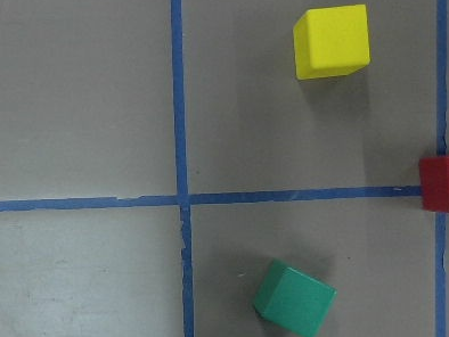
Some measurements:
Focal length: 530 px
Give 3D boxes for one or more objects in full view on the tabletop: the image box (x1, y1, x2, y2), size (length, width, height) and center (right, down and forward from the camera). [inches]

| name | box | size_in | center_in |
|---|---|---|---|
| yellow cube | [293, 5, 370, 80] | [2.1, 2.1, 2.0] | [3.5, -4.2, 19.4] |

